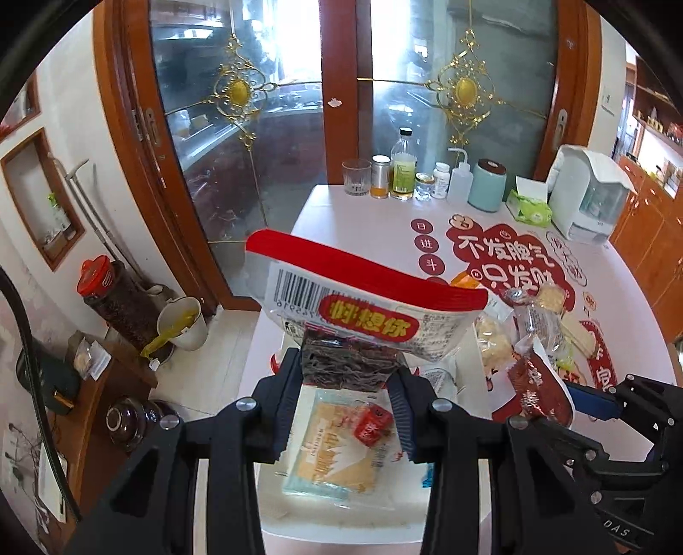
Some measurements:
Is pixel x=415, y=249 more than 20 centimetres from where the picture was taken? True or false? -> True
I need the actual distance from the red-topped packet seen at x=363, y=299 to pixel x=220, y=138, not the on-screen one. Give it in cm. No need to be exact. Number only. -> 88
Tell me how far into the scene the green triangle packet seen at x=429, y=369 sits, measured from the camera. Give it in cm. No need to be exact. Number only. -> No green triangle packet visible
